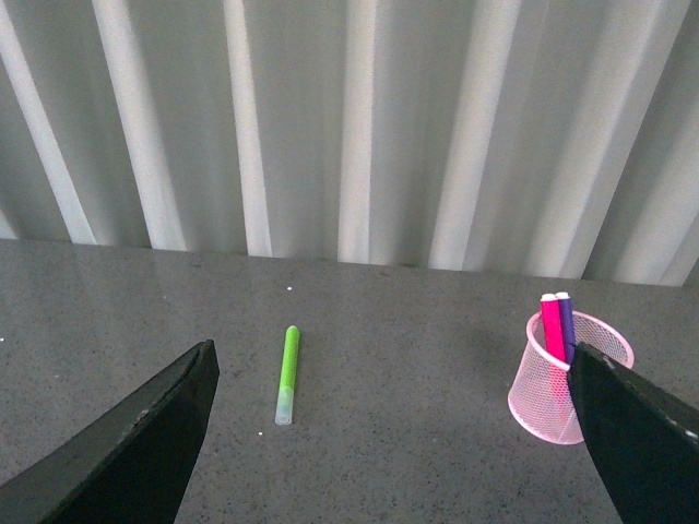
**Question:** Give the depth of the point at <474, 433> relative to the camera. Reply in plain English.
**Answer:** The camera is 16.4 in from the point at <474, 433>.

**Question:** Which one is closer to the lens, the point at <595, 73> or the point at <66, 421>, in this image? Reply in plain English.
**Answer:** The point at <66, 421> is closer to the camera.

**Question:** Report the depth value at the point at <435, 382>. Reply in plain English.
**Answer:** Around 18.6 in.

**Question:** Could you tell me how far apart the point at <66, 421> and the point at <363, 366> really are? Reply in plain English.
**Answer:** Straight line: 11.7 in.

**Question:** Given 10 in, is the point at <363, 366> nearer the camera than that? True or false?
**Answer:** False

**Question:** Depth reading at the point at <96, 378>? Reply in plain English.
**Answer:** 18.0 in, roughly.

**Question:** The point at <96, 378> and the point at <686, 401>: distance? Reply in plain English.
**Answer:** It comes to 24.9 in.

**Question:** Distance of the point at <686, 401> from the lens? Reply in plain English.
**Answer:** Depth: 18.4 in.

